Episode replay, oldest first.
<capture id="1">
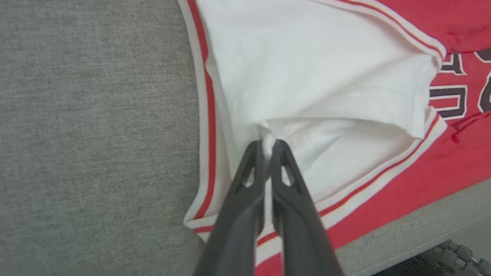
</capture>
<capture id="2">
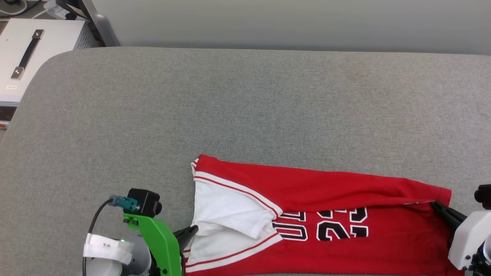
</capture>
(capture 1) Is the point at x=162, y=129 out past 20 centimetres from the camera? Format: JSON {"answer": false}
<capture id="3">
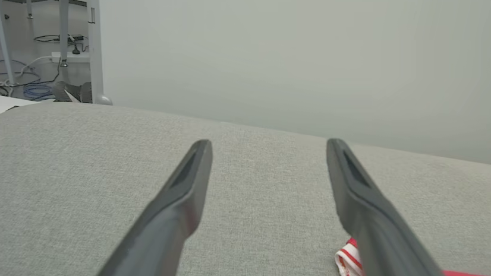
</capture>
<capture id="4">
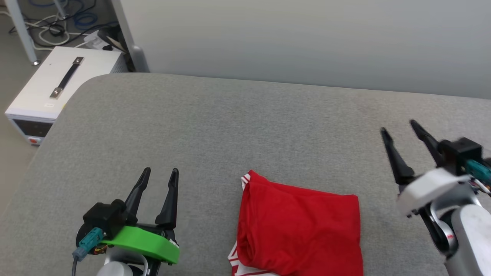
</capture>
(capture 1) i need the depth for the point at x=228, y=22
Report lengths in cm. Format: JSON {"answer_cm": 13.0}
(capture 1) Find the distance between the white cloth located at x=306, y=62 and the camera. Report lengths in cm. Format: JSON {"answer_cm": 13.8}
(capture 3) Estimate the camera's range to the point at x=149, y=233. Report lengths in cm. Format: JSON {"answer_cm": 7.1}
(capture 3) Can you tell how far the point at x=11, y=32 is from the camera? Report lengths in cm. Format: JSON {"answer_cm": 185.1}
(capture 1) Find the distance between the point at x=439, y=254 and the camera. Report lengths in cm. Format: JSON {"answer_cm": 47.5}
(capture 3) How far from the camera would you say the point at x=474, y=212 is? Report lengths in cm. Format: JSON {"answer_cm": 37.5}
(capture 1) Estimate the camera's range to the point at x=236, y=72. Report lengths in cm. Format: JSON {"answer_cm": 12.5}
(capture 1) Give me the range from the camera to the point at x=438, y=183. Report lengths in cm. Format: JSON {"answer_cm": 18.9}
